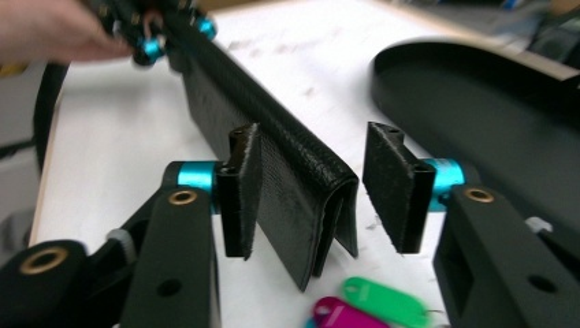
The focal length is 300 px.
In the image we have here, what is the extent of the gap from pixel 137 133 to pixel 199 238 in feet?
0.88

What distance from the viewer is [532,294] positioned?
49mm

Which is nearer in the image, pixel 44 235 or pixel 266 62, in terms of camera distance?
pixel 44 235

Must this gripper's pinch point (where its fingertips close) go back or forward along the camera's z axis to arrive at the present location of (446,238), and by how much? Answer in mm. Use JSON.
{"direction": "back", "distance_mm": 32}

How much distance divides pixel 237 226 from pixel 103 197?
0.20m

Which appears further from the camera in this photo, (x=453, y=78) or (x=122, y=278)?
(x=453, y=78)

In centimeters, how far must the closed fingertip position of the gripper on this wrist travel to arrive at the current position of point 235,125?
7.8

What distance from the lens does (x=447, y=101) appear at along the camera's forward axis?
30.7 centimetres

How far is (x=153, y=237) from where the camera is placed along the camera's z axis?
0.200 ft

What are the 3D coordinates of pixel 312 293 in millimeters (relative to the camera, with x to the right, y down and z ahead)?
(13, 76, 173)

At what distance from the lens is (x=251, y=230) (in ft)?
0.29

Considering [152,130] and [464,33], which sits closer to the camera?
[152,130]

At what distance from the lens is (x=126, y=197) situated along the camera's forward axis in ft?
0.76

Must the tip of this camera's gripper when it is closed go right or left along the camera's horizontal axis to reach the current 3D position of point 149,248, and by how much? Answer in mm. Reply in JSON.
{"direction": "left", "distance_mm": 36}

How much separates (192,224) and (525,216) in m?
0.20

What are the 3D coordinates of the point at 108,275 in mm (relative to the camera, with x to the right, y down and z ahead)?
(-39, 24, 63)

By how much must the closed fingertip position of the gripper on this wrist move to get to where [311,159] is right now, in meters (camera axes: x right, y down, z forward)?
(0.000, -0.008, 0.013)

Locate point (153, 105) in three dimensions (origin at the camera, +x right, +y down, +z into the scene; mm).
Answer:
(-149, -63, 325)

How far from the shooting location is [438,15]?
7.220ft

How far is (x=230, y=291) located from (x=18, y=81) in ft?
7.28

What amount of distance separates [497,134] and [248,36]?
355 millimetres

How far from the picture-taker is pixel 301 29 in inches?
18.27

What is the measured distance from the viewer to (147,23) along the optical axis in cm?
21.7

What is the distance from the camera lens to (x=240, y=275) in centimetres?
18.3

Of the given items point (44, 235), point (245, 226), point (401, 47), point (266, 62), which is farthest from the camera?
point (266, 62)

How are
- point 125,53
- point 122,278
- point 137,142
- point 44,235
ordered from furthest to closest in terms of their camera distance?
point 125,53 > point 137,142 > point 44,235 > point 122,278

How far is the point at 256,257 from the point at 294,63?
270mm
